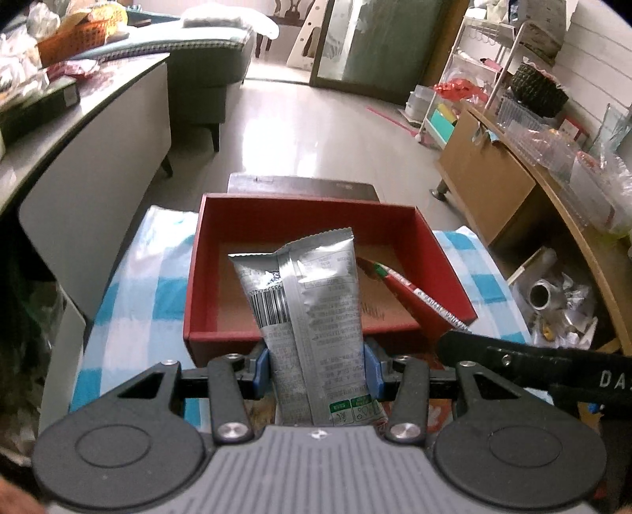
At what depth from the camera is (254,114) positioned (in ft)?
3.825

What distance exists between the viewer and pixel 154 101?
52.8cm

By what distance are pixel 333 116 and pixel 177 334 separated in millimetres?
1341

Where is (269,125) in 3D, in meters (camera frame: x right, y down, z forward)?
(-0.207, -0.634, 1.120)

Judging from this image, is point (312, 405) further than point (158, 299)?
No

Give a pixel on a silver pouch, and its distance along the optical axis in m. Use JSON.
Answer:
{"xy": [308, 301], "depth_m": 0.137}

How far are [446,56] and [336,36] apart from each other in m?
0.672

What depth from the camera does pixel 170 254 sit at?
32.9 cm

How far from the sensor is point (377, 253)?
40.2 centimetres

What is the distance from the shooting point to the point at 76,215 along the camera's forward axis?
0.325 meters

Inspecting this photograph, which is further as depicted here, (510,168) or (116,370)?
(510,168)

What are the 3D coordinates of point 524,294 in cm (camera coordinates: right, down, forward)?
(44.4, 4.2, 51.9)

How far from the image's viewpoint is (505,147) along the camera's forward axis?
0.597 m

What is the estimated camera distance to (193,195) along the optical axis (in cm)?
76.9

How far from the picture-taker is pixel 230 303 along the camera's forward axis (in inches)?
12.01

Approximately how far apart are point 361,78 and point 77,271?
1873 millimetres

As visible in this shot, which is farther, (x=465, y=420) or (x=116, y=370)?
(x=116, y=370)

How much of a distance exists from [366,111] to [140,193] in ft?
4.279

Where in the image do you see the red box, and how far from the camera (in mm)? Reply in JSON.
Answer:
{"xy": [446, 273], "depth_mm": 321}
